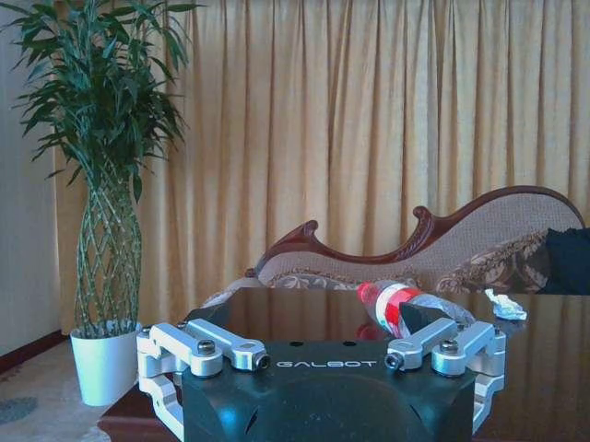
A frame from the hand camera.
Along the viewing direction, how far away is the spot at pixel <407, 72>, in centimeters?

229.7 cm

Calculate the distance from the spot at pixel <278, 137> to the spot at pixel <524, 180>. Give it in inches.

62.5 in

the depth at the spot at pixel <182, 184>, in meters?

2.379 m

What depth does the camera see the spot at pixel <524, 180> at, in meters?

2.289 m

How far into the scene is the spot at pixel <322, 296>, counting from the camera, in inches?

25.3 in

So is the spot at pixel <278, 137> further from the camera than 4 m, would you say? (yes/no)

no

